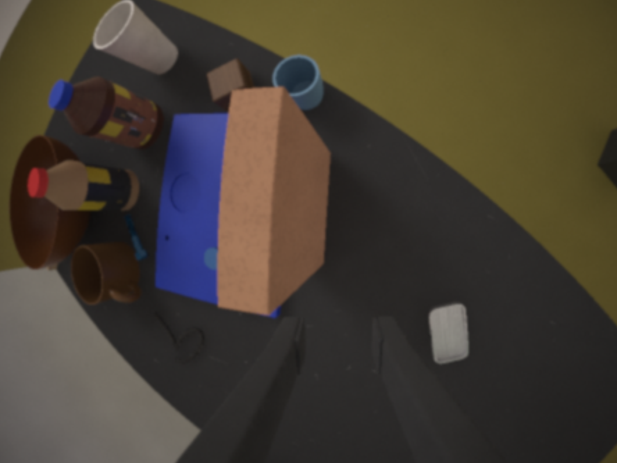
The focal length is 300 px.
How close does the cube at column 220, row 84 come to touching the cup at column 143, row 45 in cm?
9.7 cm.
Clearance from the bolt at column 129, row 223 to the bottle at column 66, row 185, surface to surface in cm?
0.9 cm.
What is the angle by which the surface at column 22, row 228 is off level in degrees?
82 degrees.
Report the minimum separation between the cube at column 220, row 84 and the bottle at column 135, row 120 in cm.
9.4 cm.
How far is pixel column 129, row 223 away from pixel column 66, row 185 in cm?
11.8 cm.
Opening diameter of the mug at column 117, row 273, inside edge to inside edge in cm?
7.2 cm.
